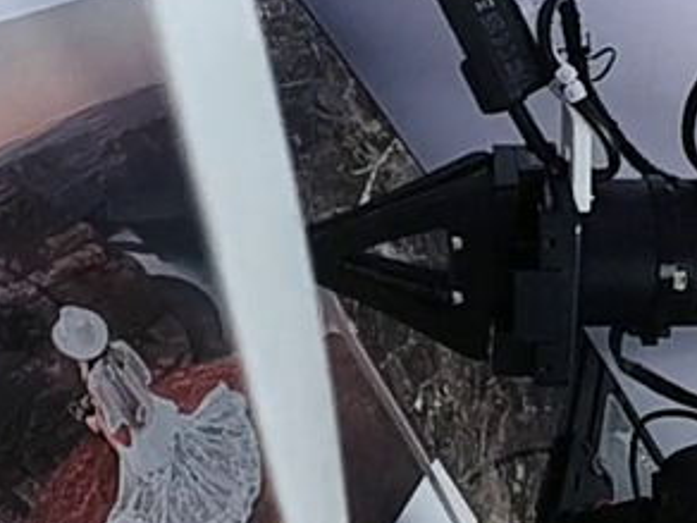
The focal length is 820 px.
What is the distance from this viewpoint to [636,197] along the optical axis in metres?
0.285

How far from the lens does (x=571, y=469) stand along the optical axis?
0.551 m

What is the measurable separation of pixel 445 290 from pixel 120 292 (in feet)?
0.423

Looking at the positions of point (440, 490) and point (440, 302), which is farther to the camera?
point (440, 490)

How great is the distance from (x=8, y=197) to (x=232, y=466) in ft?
0.467

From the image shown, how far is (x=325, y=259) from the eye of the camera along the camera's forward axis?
1.037ft

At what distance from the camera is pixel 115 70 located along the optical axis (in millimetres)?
365

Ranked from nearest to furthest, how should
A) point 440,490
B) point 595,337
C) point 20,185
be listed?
point 20,185, point 440,490, point 595,337

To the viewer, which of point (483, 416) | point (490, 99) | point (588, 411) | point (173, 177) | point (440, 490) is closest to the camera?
point (490, 99)

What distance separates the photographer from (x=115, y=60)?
0.366m

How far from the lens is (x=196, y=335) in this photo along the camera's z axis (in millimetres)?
344

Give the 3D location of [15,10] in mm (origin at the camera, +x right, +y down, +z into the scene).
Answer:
(-146, -111, 329)

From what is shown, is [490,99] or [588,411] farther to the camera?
[588,411]

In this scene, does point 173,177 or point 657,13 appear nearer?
point 173,177

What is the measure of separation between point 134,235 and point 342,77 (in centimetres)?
23.3

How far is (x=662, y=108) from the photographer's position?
545 mm

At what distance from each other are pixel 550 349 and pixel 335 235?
9.3 cm

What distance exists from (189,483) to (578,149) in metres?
0.193

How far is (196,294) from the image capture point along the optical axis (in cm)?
35.3

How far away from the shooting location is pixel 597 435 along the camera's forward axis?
0.618 meters

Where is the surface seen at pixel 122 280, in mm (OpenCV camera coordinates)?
(-92, 8, 324)

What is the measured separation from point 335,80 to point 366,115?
1.24 inches

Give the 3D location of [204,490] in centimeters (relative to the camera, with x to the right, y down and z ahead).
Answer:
(-5.8, 9.2, 31.6)
